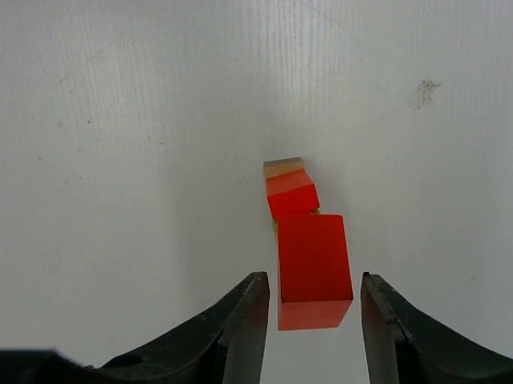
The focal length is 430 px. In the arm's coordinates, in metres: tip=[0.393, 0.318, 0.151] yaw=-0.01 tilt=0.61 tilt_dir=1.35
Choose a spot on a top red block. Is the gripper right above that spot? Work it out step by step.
Top red block: at (315, 272)
Where the gripper would land: (308, 268)
Offset right in the picture ≈ 0.002 m
Offset up in the picture ≈ -0.001 m
Picture right, in the arm's axes = (cos(yaw), sin(yaw)) = (cos(-0.01), sin(-0.01)) = (1.000, -0.010)
Picture up, in the arm's axes = (-sin(yaw), cos(yaw)) = (0.010, 1.000)
Move = offset right · picture right + offset up · picture up = 0.002 · (1.000, -0.010) + (-0.001) · (0.010, 1.000) = (0.002, -0.001) m
New position = tip + move = (0.393, 0.318) + (0.002, -0.001) = (0.395, 0.317) m
Distance to move = √(0.002² + (-0.001)²) = 0.002 m
Lined up (within 0.02 m)? 0.002 < 0.02, so yes
